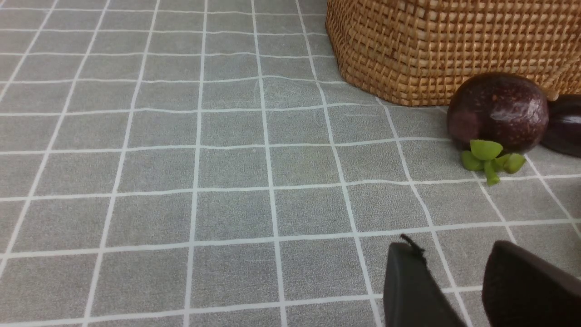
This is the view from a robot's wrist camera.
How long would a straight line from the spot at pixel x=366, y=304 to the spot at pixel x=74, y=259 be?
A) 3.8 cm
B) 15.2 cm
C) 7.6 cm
B) 15.2 cm
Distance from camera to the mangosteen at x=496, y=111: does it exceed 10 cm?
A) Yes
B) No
A) Yes
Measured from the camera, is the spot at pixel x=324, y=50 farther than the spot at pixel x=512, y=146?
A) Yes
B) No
A) Yes
